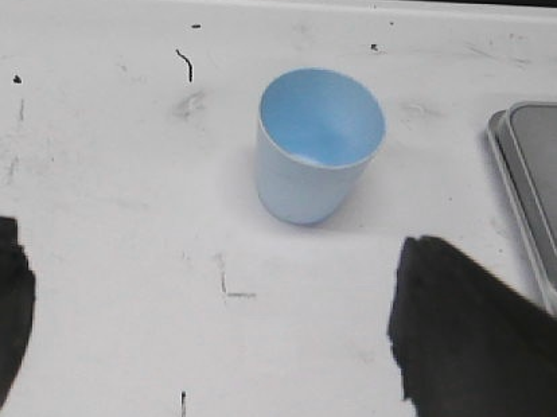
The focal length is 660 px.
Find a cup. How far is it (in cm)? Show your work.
Pixel: (320, 132)
Edges: (315, 222), (324, 69)
Span in pixels = √((324 − 315)² + (222 − 69)²) = 153 px
True span ≈ 9.8 cm
Depth = focal length × true span / span in pixels = 660 × 9.8 / 153 = 42.3 cm
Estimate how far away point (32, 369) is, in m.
0.358
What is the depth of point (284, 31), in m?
0.541
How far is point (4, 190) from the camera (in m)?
0.425
